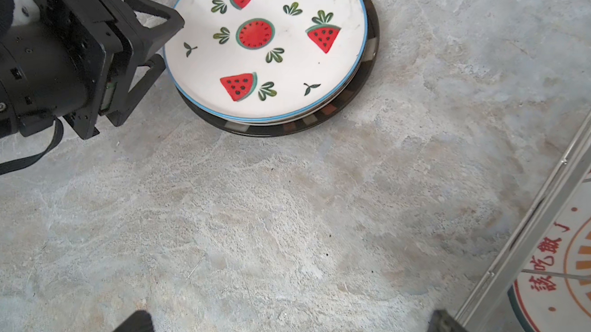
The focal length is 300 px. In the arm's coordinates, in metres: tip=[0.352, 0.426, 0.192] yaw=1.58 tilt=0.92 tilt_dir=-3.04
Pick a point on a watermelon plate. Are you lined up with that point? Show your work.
Watermelon plate: pixel (265, 54)
Going straight down, the gripper lands at: (304, 317)
Gap right in the picture: about -0.028 m
Gap up in the picture: about 0.225 m
Picture right, in the arm's axes = (cos(yaw), sin(yaw)) = (cos(1.58), sin(1.58)) = (-0.009, 1.000)
Picture up, in the arm's axes = (-sin(yaw), cos(yaw)) = (-1.000, -0.009)
Move = gap right * picture right + gap up * picture up = -0.028 * (-0.009, 1.000) + 0.225 * (-1.000, -0.009) = (-0.225, -0.030) m
Target = tip + move = (0.352, 0.426) + (-0.225, -0.030) = (0.127, 0.396) m
Length of the move = sqrt((-0.225)^2 + (-0.030)^2) = 0.227 m
Lined up (within 0.02 m)? 0.227 >= 0.02, so no
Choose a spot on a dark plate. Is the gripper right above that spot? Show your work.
Dark plate: pixel (272, 132)
Going straight down, the gripper lands at: (304, 317)
Gap right in the picture: about -0.023 m
Gap up in the picture: about 0.144 m
Picture right, in the arm's axes = (cos(yaw), sin(yaw)) = (cos(1.58), sin(1.58)) = (-0.009, 1.000)
Picture up, in the arm's axes = (-sin(yaw), cos(yaw)) = (-1.000, -0.009)
Move = gap right * picture right + gap up * picture up = -0.023 * (-0.009, 1.000) + 0.144 * (-1.000, -0.009) = (-0.144, -0.024) m
Target = tip + move = (0.352, 0.426) + (-0.144, -0.024) = (0.208, 0.402) m
Length of the move = sqrt((-0.144)^2 + (-0.024)^2) = 0.146 m
Lined up (within 0.02 m)? 0.146 >= 0.02, so no
